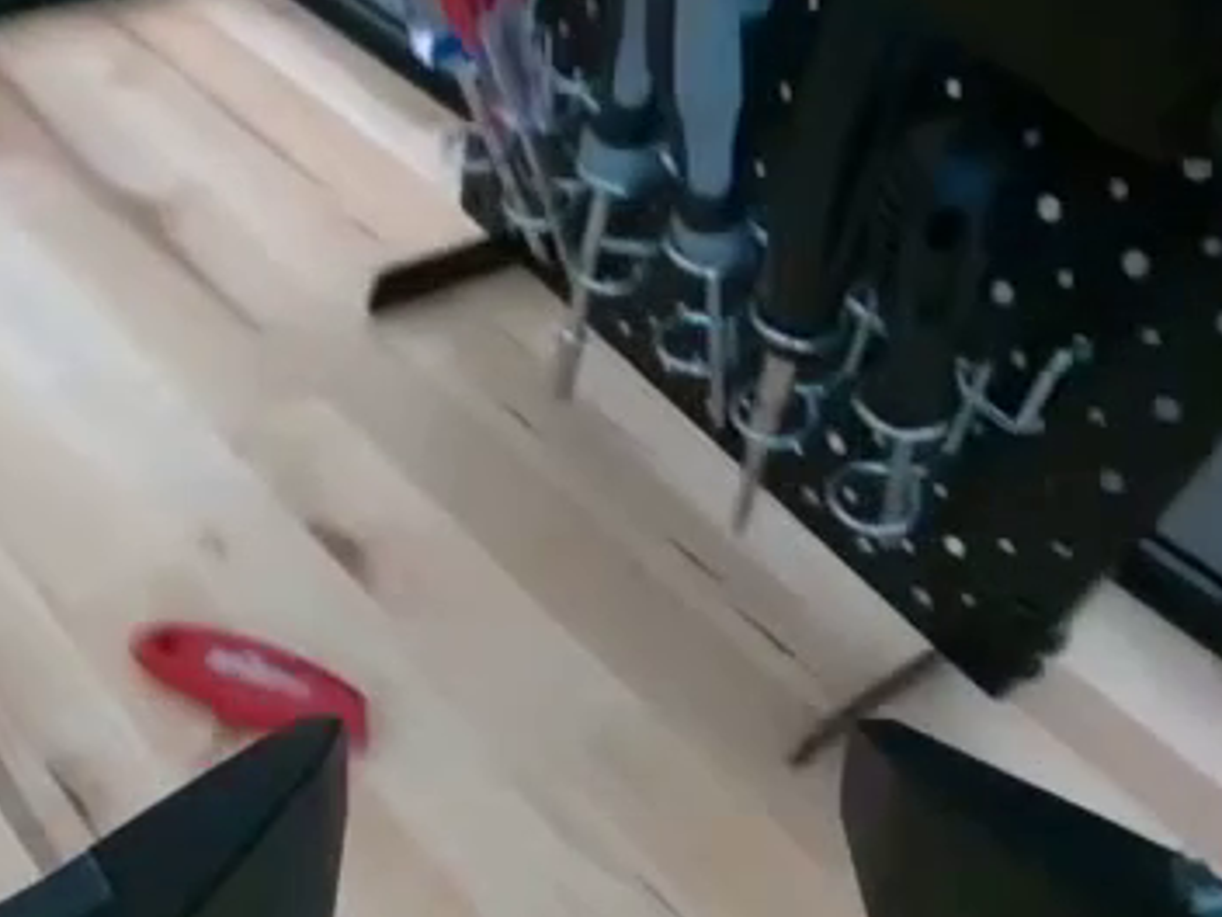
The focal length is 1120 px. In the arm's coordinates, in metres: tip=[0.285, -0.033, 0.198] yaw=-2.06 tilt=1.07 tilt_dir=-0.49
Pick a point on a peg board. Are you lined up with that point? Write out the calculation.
Peg board: pixel (1189, 258)
Going straight down, the gripper lands: below the picture
Gap right in the picture ≈ 0.151 m
Gap up in the picture ≈ 0.164 m
Picture right, in the arm's axes = (cos(yaw), sin(yaw)) = (cos(-2.06), sin(-2.06)) = (-0.470, -0.883)
Picture up, in the arm's axes = (-sin(yaw), cos(yaw)) = (0.883, -0.470)
Move = gap right × picture right + gap up × picture up = 0.151 × (-0.470, -0.883) + 0.164 × (0.883, -0.470) = (0.074, -0.210) m
Goal = tip + move = (0.285, -0.033) + (0.074, -0.210) = (0.359, -0.243) m
Length of the move = √(0.074² + (-0.210)²) = 0.223 m
Lined up (within 0.02 m)? 0.223 ≥ 0.02, so no
